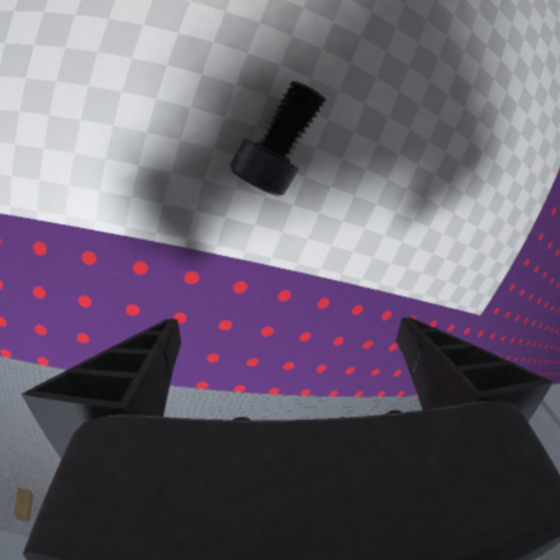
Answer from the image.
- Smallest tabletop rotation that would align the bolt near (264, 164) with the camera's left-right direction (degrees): 58 deg
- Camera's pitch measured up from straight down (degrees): 36 deg
